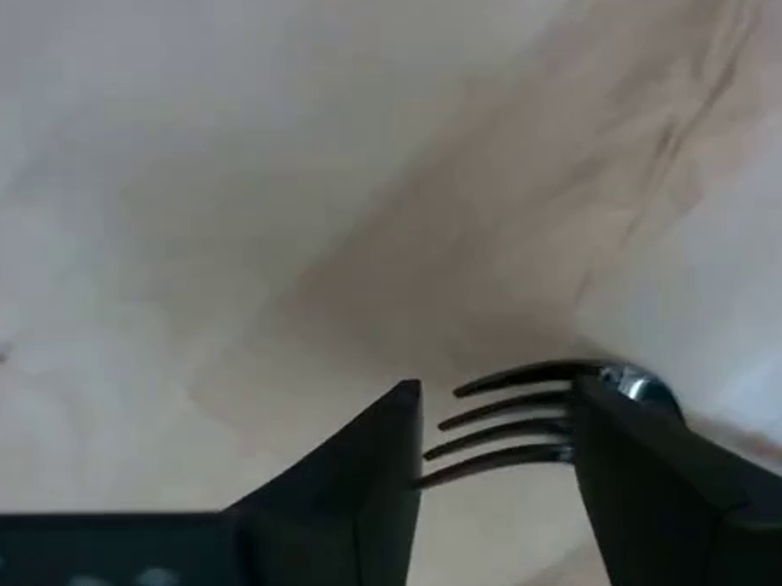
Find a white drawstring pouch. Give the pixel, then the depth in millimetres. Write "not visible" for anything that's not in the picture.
not visible
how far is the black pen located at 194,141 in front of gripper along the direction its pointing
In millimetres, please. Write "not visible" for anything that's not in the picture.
not visible
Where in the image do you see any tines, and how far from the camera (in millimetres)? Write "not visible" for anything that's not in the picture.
509,427, 124 mm
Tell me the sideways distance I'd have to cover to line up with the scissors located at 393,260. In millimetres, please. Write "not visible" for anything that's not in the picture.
not visible
